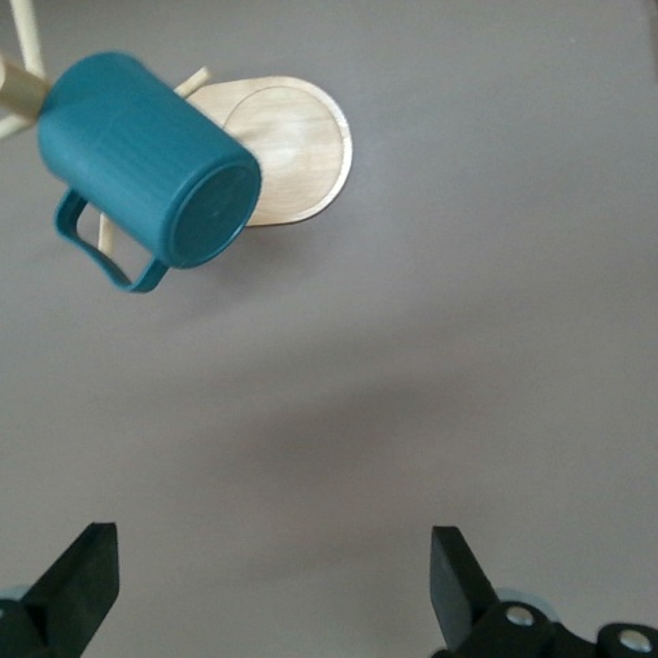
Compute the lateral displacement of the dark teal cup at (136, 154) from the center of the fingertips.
left by 3 inches
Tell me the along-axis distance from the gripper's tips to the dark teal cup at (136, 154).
4 inches
